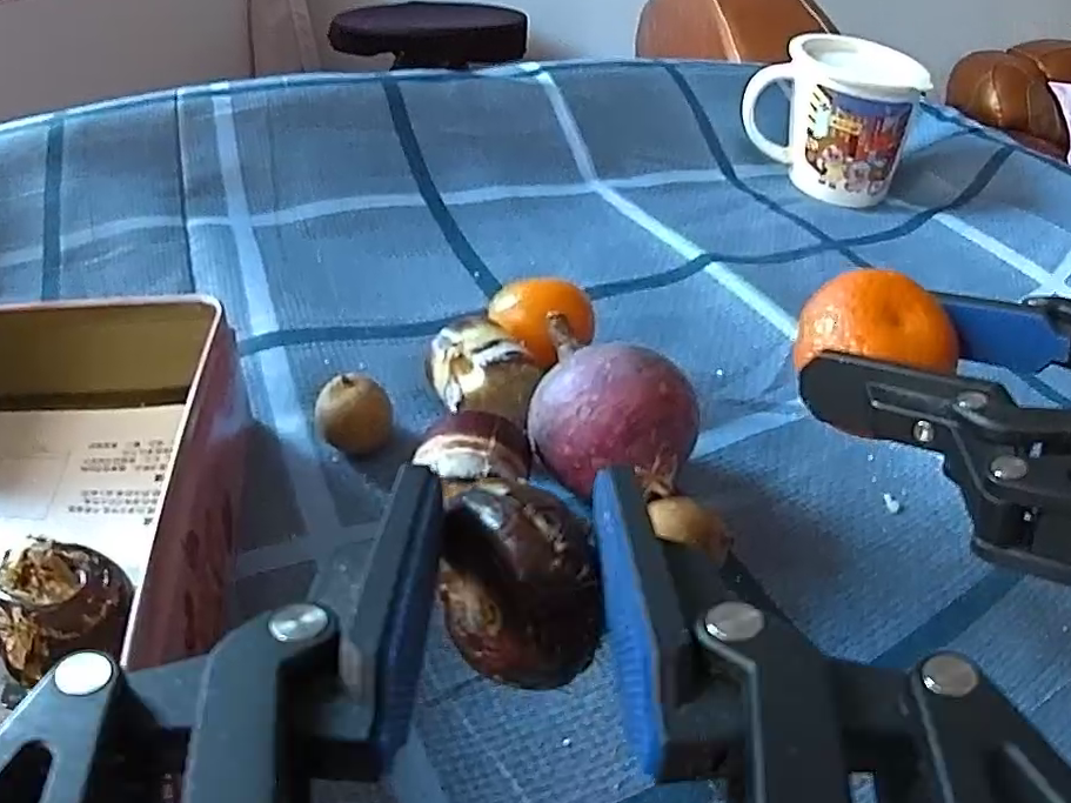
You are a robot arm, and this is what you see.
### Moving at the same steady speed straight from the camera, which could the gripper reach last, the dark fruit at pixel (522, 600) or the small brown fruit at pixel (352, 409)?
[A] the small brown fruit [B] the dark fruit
[A]

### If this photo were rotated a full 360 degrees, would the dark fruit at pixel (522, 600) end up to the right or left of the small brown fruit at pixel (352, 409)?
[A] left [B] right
[B]

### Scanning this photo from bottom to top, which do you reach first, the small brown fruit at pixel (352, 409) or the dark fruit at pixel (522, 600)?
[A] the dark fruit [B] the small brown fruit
[A]

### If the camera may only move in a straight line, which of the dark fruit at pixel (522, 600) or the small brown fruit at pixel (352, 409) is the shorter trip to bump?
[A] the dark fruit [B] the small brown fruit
[A]

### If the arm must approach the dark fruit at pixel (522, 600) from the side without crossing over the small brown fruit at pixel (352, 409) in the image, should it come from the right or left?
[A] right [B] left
[A]

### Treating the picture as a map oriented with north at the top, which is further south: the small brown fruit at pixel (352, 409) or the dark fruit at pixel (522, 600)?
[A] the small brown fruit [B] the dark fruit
[B]

